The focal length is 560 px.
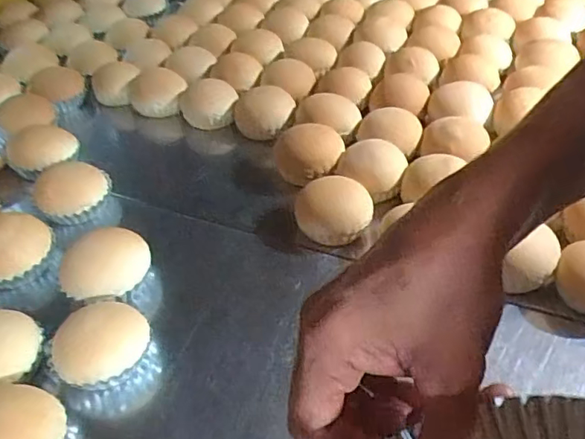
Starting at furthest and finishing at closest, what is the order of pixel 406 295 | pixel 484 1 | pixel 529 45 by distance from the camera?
pixel 484 1 → pixel 529 45 → pixel 406 295

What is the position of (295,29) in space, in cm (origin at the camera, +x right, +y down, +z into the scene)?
(0.5, -33.6, 98.2)

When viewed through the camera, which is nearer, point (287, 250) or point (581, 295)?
point (581, 295)

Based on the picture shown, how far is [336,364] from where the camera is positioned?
9.11 inches

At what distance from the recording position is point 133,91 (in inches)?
34.17

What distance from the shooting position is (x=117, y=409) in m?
0.54

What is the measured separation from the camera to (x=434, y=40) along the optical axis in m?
0.95

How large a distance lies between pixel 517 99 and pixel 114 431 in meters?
0.68

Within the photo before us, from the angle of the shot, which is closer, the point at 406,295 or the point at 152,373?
the point at 406,295

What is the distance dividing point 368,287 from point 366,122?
58.3cm

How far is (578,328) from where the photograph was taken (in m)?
0.58

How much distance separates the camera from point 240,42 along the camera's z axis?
91.5 cm

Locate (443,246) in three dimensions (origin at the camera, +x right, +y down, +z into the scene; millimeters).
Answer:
(63, 11, 234)

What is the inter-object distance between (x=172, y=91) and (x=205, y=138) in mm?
91

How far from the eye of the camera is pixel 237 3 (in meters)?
1.03

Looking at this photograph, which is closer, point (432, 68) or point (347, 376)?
point (347, 376)

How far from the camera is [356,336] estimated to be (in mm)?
229

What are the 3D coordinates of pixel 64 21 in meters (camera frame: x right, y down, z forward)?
(-0.406, -0.352, 0.990)

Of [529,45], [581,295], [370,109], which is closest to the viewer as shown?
[581,295]

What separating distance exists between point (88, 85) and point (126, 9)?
0.828 feet

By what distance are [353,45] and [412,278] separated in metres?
0.77

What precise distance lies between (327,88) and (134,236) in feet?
1.31

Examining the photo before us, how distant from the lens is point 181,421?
1.711ft
